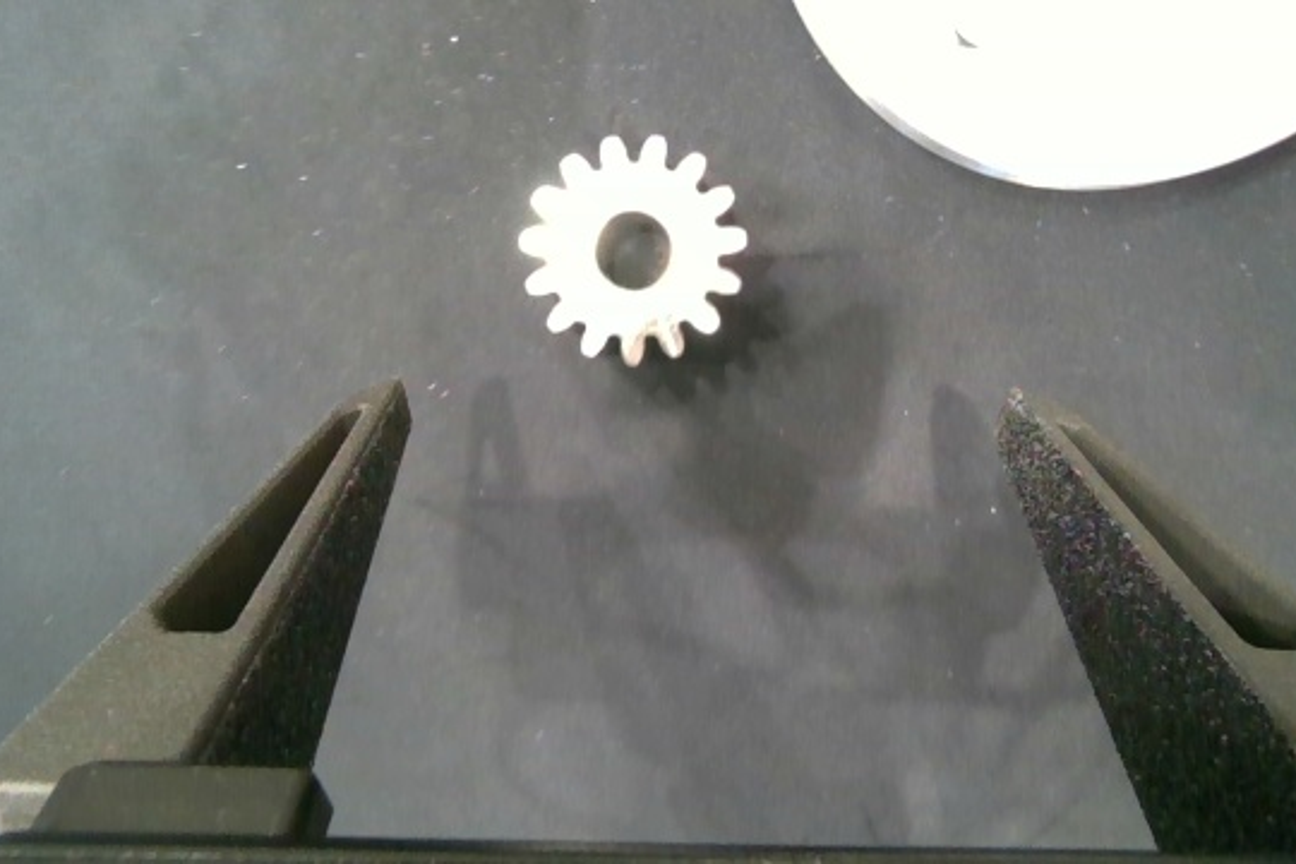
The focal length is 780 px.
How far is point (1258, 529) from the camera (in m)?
0.172
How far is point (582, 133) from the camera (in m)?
0.166
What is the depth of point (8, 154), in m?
0.173
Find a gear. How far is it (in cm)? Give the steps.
Pixel: (625, 190)
Edge pixels: (535, 271), (736, 226)
Span in the image = √((736 - 535)² + (271 - 226)²) = 206 px
Physical span ≈ 3.8 cm
Distance from the camera = focal length × physical span / span in the image = 780 × 3.8 / 206 = 14.4 cm
